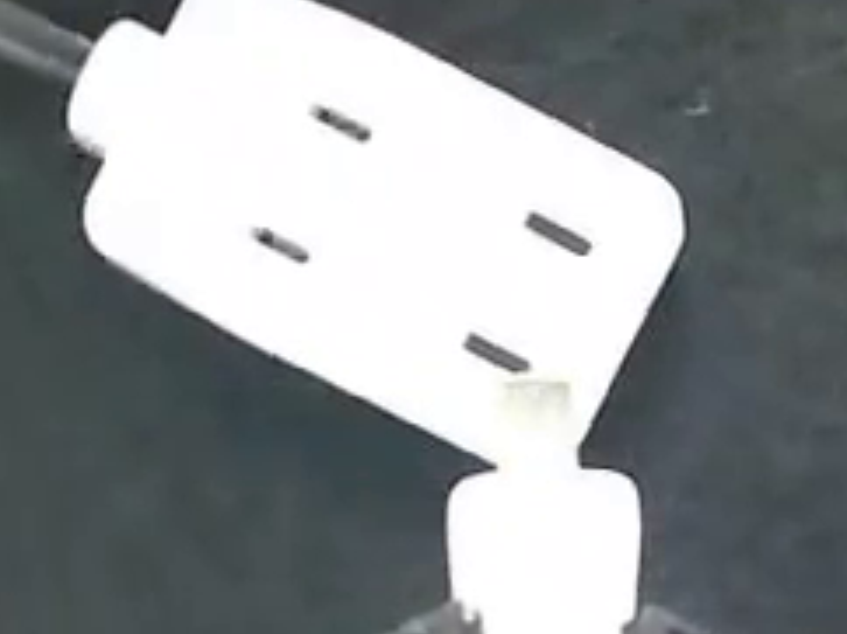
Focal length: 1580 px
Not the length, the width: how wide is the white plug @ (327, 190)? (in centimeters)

Approx. 3.1 centimeters.

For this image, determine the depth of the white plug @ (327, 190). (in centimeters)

Approx. 14.4 centimeters.

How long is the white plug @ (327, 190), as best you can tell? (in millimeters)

Approx. 55 millimeters.

